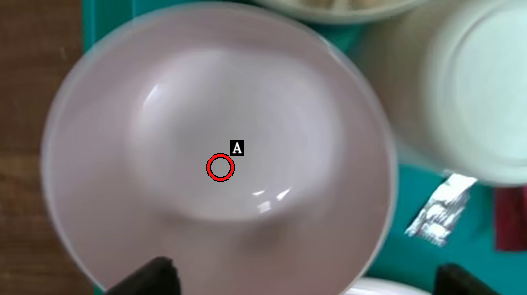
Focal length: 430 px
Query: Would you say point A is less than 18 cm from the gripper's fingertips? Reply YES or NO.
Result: YES
